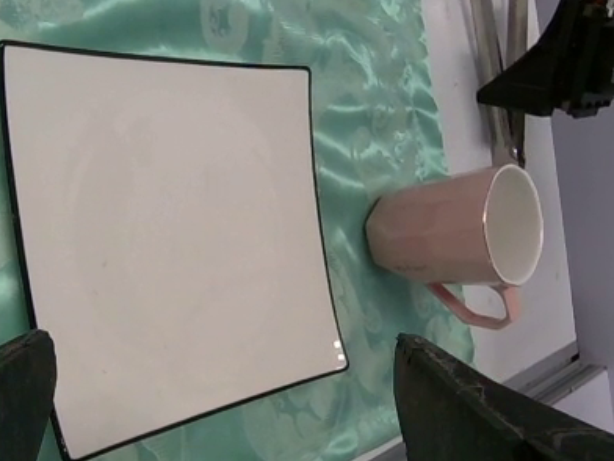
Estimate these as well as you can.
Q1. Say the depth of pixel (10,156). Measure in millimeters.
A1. 294 mm

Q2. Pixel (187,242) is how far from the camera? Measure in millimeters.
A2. 366 mm

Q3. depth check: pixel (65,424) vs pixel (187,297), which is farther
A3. pixel (187,297)

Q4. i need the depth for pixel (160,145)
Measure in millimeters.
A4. 359 mm

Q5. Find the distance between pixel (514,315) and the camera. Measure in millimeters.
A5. 466 mm

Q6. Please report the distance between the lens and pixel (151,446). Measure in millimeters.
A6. 344 mm

